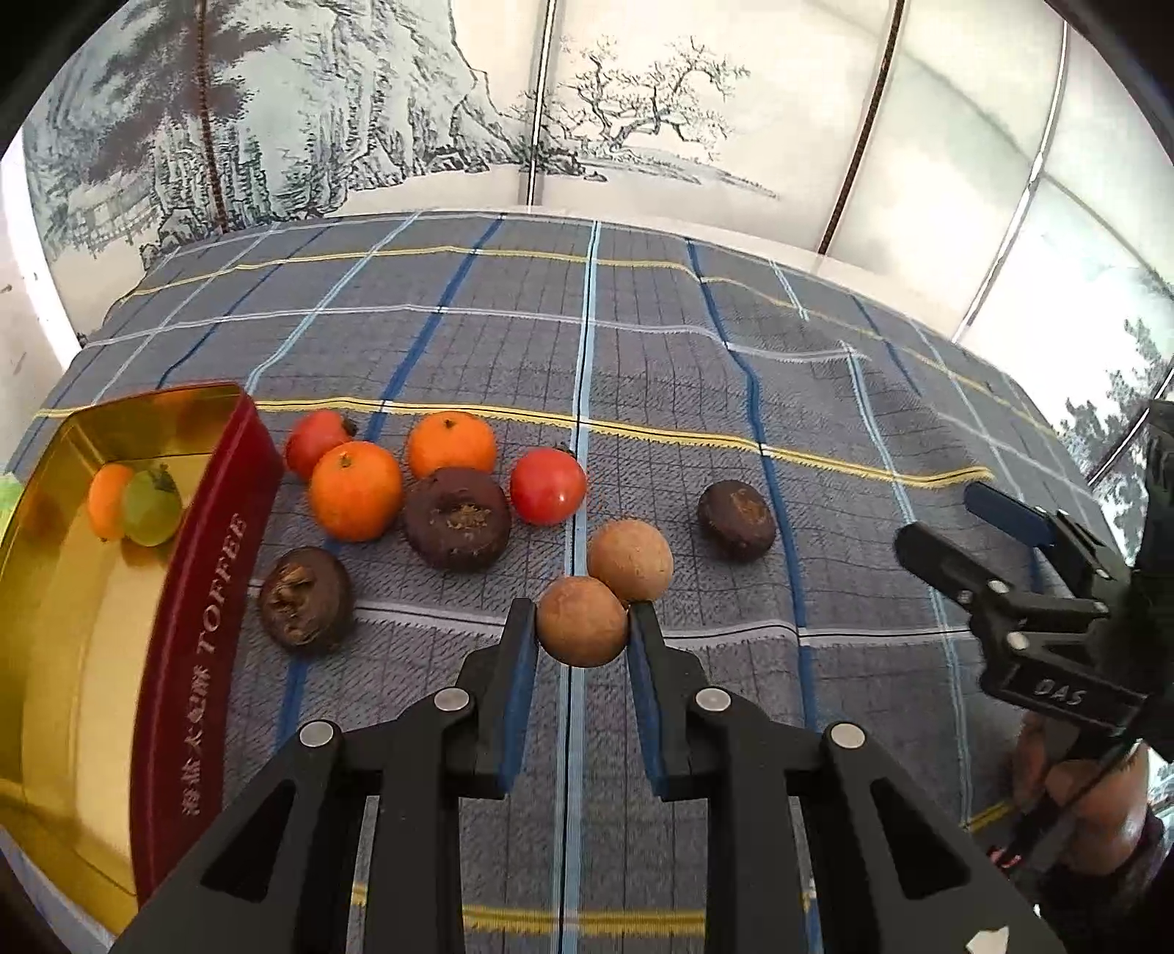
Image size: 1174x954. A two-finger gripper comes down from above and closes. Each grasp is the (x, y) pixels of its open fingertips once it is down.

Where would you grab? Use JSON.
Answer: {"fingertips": [[396, 561], [597, 490]]}

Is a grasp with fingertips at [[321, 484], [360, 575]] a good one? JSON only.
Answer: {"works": false, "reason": "finger_hits_object"}

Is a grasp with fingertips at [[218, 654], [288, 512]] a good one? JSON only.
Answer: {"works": false, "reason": "misses"}

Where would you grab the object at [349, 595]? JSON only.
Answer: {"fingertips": [[277, 691], [351, 535]]}

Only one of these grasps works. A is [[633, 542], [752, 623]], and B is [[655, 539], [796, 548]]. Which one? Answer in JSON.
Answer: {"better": "B", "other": "misses"}

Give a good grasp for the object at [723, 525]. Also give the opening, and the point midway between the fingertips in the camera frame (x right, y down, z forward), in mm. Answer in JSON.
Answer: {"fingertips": [[674, 495], [781, 569]], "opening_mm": 60, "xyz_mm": [65, 15, 195]}

